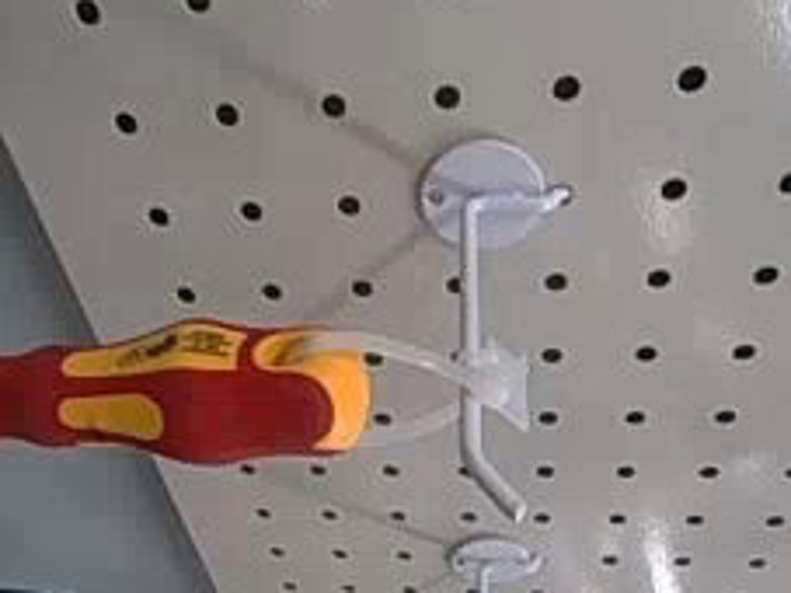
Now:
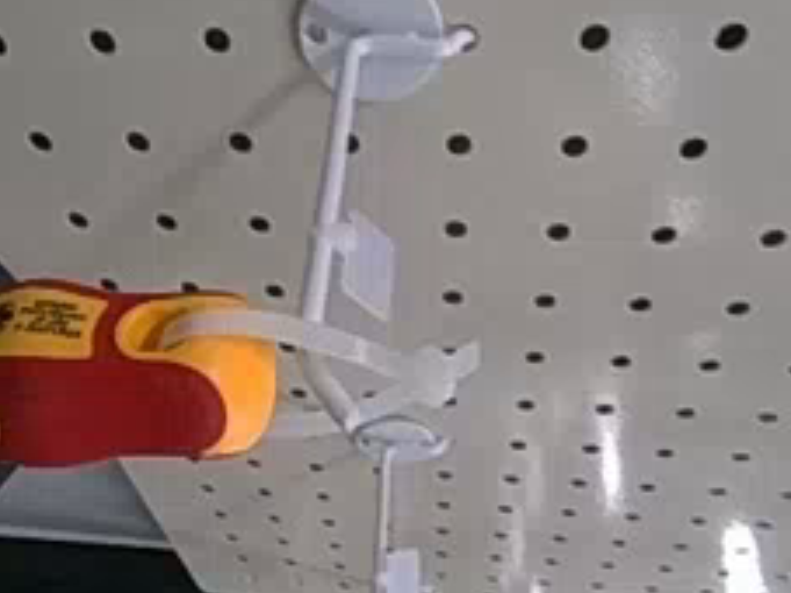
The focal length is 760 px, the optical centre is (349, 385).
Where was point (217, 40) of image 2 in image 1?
[349, 205]
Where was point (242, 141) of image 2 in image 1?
[364, 287]
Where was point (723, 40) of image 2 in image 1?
[785, 185]
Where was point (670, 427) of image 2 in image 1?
[761, 536]
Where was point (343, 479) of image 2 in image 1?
out of view
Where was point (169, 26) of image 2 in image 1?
[309, 196]
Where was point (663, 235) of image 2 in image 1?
[743, 352]
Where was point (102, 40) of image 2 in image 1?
[251, 209]
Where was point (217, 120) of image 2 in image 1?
[343, 271]
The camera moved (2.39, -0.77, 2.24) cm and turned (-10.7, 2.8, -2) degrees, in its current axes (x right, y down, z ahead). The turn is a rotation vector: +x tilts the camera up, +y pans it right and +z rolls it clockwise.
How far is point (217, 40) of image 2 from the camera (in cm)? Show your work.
Same point in image 1: (349, 205)
Lens distortion: small
With the camera's turn undone = (349, 205) rotated by (10.7, -2.8, 2) degrees = (320, 45)
Shift in x = 320 - 217 = 103 px
Pixels from centre = 320 - 349 = -29 px
Depth = (focal length × move right - pixels from centre × move ahead) / shift = (760 × 2.39 - (-29) × 2.24) / 103 = (1816.4 - (-64.96)) / 103 = 1881.36 / 103 = 18.3 cm
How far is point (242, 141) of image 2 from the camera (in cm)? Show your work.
Same point in image 1: (364, 287)
Lens distortion: small
With the camera's turn undone = (364, 287) rotated by (10.7, -2.8, 2) degrees = (333, 137)
Shift in x = 333 - 242 = 91 px
Pixels from centre = 333 - 349 = -16 px
Depth = (focal length × move right - pixels from centre × move ahead) / shift = (760 × 2.39 - (-16) × 2.24) / 91 = (1816.4 - (-35.84)) / 91 = 1852.24 / 91 = 20.4 cm
